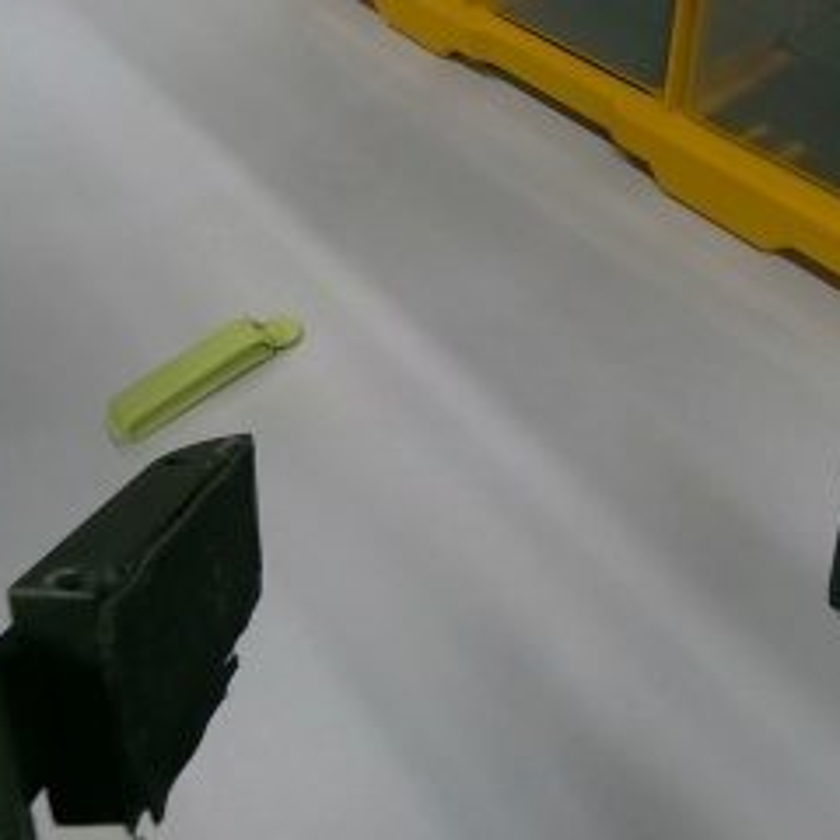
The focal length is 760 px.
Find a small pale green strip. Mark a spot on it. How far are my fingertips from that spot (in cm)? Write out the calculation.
Where the fingertips would meet: at (531, 464), depth ≈ 11.2 cm
Small pale green strip: at (246, 341), depth ≈ 24.9 cm
Ahead = object depth − fingertip depth = 24.9 − 11.2 = 13.7 cm
Right of the fingertips ≈ -8.2 cm
Down from the fingertips ≈ -3.2 cm
Distance = √(ahead² + right² + down²) = √(13.7² + (-8.2)² + (-3.2)²) = 16.3 cm
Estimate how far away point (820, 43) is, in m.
0.226
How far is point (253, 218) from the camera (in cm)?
30.4
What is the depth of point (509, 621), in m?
0.195
